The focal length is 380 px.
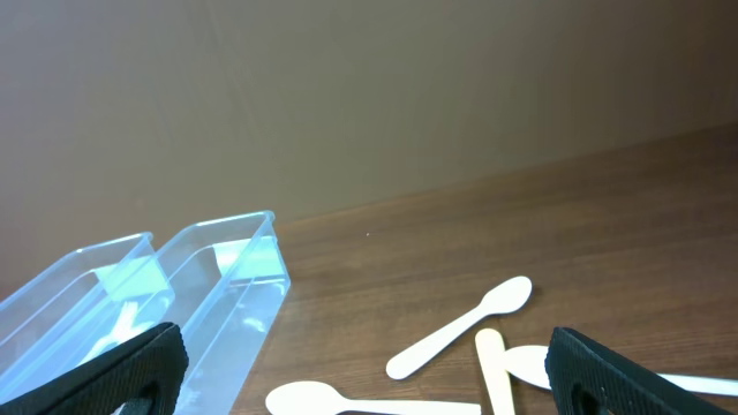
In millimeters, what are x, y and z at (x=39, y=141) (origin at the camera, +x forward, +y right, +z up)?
(619, -544, 108)

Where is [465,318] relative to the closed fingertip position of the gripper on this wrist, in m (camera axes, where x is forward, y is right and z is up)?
(0.247, 0.091, -0.068)

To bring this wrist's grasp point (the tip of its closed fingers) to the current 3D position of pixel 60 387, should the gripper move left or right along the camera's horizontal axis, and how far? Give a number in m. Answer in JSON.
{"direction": "left", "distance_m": 0.050}

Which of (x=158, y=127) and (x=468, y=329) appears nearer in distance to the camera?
(x=468, y=329)

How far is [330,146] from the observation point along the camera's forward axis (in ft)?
1.986

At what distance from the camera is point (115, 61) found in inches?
22.05

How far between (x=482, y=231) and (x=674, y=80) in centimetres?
38.3

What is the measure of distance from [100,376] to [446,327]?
30.8cm

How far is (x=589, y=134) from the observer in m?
0.583

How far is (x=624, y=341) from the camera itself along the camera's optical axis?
28.6cm

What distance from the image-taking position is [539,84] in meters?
0.555

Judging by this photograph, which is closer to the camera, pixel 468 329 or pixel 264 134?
pixel 468 329

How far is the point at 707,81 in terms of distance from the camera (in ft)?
1.793

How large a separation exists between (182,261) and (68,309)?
0.172 m

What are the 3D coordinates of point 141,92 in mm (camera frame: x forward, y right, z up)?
(579, -350, 177)

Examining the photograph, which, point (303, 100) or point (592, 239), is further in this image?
point (303, 100)

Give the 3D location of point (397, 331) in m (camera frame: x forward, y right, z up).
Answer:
(0.358, 0.030, -0.120)

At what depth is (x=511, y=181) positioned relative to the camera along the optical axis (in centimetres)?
57.9

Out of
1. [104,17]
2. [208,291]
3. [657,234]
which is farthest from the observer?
[104,17]

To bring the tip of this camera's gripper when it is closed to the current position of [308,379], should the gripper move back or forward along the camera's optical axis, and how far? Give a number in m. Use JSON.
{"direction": "forward", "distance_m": 0.237}

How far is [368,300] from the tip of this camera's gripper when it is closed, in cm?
32.3

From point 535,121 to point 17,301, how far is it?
71.9cm

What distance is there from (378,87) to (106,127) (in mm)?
447

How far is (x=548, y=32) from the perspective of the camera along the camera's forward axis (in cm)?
52.5

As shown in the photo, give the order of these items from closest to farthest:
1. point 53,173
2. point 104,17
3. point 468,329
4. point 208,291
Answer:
point 468,329
point 208,291
point 104,17
point 53,173

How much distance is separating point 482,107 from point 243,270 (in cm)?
41.7

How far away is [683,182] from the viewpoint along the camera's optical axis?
457 millimetres
